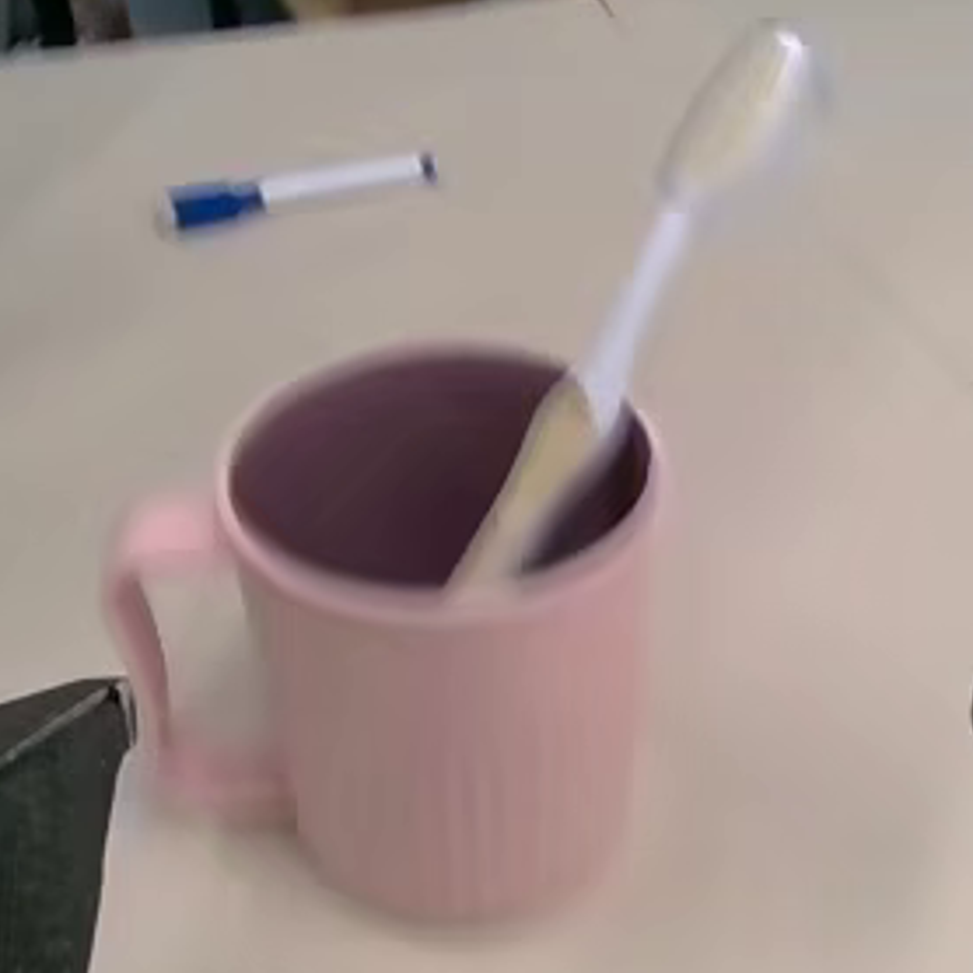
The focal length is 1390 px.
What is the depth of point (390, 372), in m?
0.266
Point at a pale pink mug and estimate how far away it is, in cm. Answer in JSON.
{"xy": [456, 736], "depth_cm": 24.3}
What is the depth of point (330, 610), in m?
0.224
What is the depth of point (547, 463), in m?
0.242
